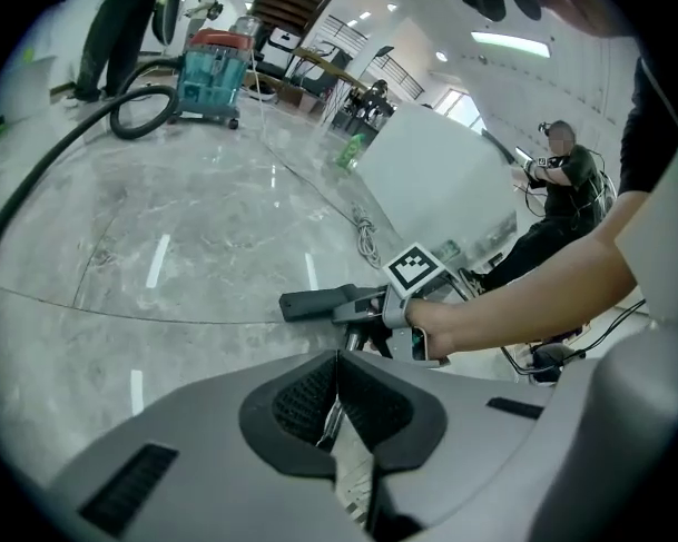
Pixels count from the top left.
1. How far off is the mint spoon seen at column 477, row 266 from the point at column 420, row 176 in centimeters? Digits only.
can't see any mint spoon
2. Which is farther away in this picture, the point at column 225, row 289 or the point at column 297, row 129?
point at column 297, row 129
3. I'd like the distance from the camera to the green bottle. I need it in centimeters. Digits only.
91
